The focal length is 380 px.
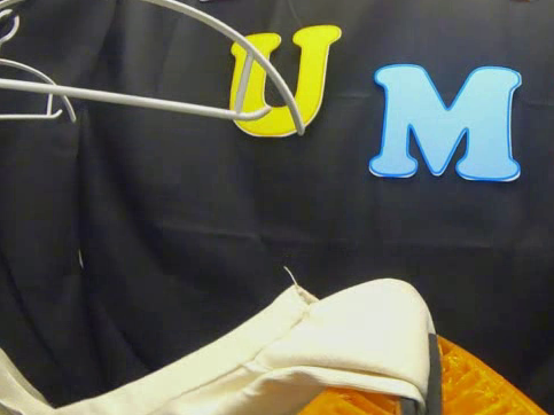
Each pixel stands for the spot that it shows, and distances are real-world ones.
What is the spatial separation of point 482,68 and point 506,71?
64 millimetres

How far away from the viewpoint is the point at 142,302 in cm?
113.3

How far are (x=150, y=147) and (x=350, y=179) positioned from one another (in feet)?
2.016

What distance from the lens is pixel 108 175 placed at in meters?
1.102

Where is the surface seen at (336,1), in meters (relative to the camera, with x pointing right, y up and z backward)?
(0.118, 0.669, -0.899)

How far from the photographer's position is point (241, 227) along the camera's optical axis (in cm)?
100.1

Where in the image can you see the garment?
[236, 398]

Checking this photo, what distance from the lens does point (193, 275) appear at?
105.8cm

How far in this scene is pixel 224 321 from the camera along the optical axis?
1.049 meters

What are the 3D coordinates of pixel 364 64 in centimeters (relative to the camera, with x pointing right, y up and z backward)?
(20.7, 42.5, -87.4)

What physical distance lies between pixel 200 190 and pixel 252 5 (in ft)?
2.145

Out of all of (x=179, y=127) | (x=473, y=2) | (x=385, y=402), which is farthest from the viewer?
(x=179, y=127)

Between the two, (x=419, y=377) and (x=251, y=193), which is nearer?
(x=419, y=377)

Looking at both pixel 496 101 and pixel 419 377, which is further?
pixel 496 101

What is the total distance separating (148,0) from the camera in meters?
0.267

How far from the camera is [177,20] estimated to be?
1080mm

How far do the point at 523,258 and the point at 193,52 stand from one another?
47.16 inches

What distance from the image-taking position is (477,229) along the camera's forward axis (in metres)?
0.803
